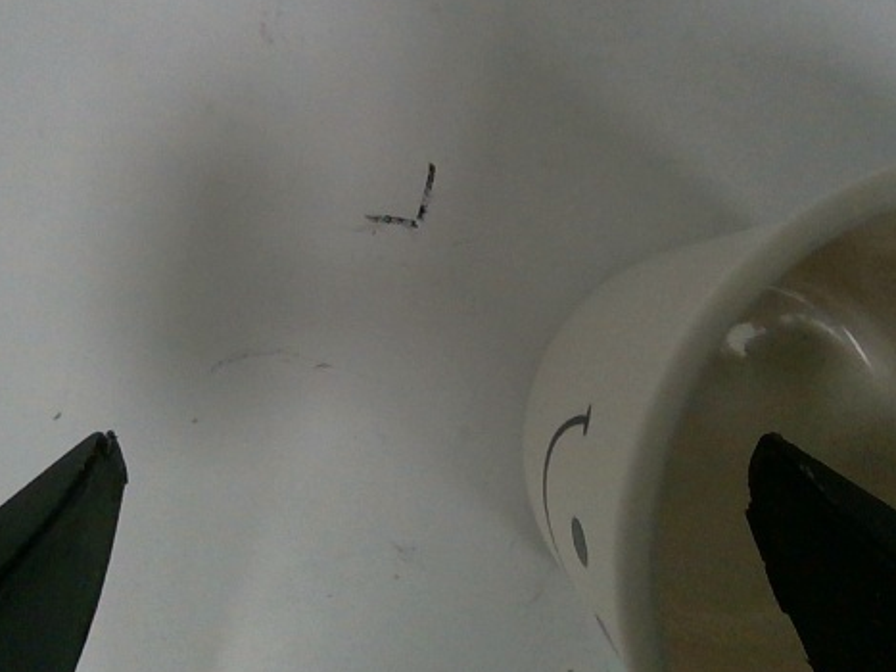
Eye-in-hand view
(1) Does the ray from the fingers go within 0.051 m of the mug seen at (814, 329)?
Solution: no
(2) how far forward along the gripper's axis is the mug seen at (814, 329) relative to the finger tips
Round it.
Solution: The approach-axis offset between the TCP and the mug seen at (814, 329) is 0.05 m.
